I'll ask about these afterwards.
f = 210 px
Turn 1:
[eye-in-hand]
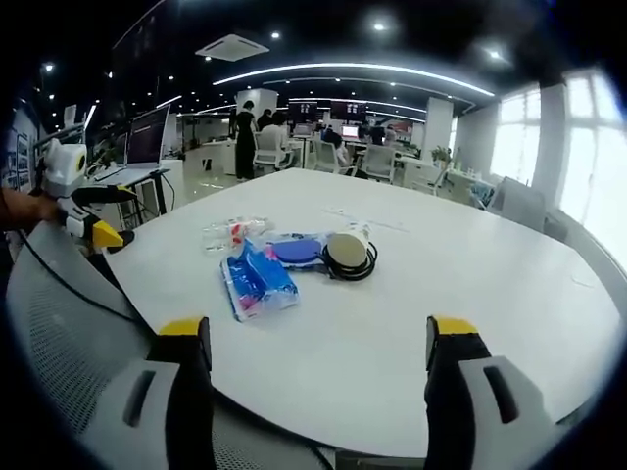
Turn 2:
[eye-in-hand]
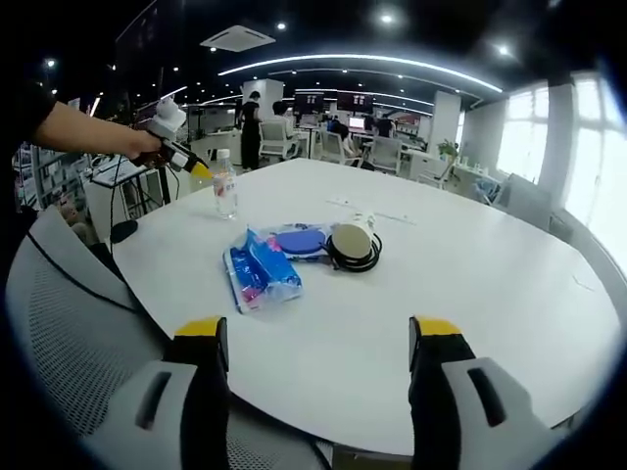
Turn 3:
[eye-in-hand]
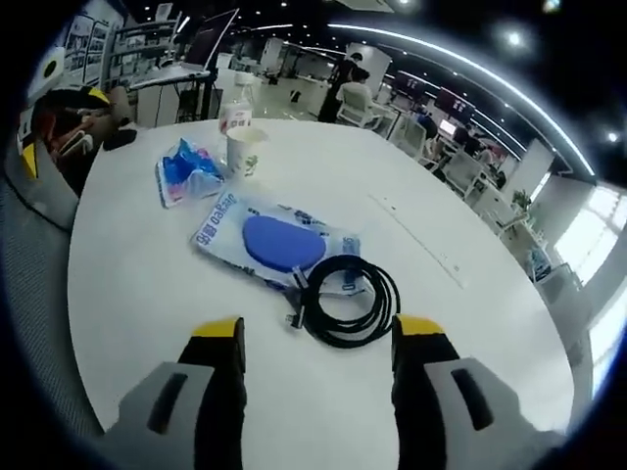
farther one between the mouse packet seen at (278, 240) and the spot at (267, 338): mouse packet seen at (278, 240)
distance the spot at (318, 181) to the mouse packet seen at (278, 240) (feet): 0.7
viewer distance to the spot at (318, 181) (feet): 1.3
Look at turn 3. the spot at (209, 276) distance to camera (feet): 0.7
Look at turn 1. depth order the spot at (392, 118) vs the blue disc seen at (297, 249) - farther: spot at (392, 118)
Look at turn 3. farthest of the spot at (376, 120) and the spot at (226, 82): spot at (376, 120)
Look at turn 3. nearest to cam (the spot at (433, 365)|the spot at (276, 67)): spot at (433, 365)
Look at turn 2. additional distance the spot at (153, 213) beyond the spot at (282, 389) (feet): 1.1
